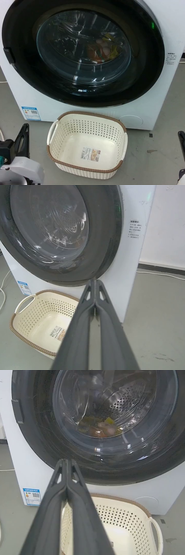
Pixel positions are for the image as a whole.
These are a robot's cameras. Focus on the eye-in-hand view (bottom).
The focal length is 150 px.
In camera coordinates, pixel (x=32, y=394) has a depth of 335 mm.
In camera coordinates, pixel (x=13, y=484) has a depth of 764 mm.
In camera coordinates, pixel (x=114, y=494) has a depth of 600 mm.
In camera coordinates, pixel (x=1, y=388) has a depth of 338 mm.
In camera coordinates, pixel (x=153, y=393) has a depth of 399 mm.
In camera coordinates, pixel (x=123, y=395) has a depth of 409 mm.
